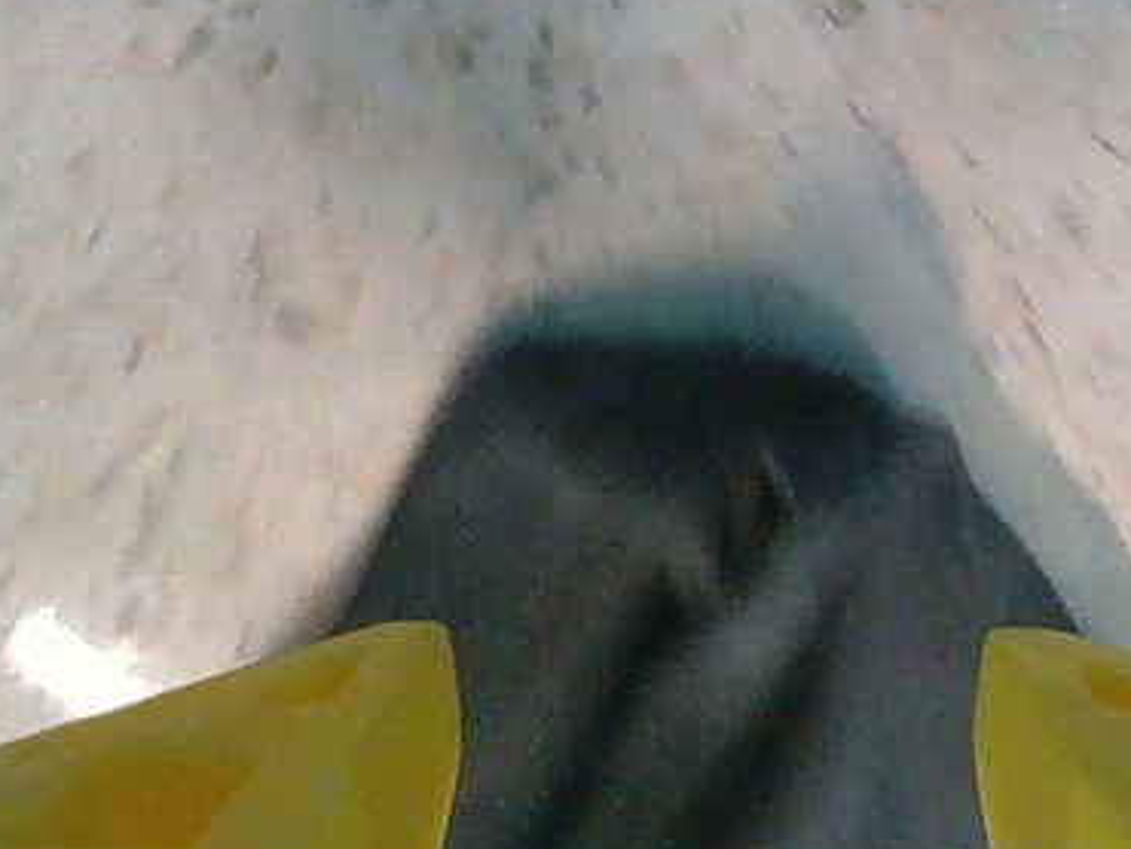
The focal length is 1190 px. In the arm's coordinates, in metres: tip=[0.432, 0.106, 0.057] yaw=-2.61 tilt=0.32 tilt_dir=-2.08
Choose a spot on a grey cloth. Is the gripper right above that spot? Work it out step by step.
Grey cloth: at (716, 575)
Where the gripper would land: (621, 466)
Error right in the picture ≈ 0.010 m
Error up in the picture ≈ -0.013 m
Picture right, in the arm's axes = (cos(yaw), sin(yaw)) = (cos(-2.61), sin(-2.61)) = (-0.862, -0.507)
Picture up, in the arm's axes = (-sin(yaw), cos(yaw)) = (0.507, -0.862)
Move = error right × picture right + error up × picture up = 0.010 × (-0.862, -0.507) + (-0.013) × (0.507, -0.862) = (-0.015, 0.006) m
Goal = tip + move = (0.432, 0.106) + (-0.015, 0.006) = (0.417, 0.112) m
Length of the move = √((-0.015)² + 0.006²) = 0.016 m
Lined up (within 0.02 m)? 0.016 < 0.02, so yes
